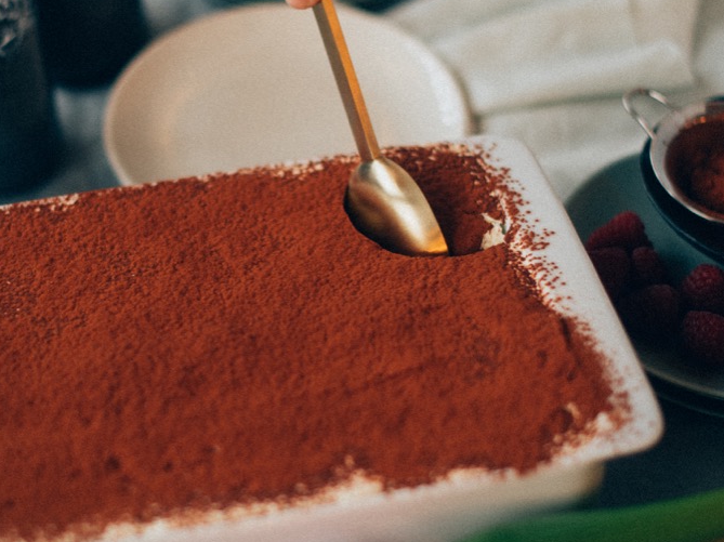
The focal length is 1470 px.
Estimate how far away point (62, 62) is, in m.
0.681
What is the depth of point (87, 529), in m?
0.464
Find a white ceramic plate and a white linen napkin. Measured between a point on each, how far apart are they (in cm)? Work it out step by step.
White ceramic plate: pixel (270, 94), depth ≈ 69.2 cm
White linen napkin: pixel (567, 12), depth ≈ 70.2 cm
Difference across the image ≈ 14.7 cm
Depth difference = 70.2 − 69.2 = 1.0 cm
Distance = √(difference across the image² + depth difference²) = √(14.7² + 1.0²) = 14.7 cm
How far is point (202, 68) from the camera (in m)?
0.692
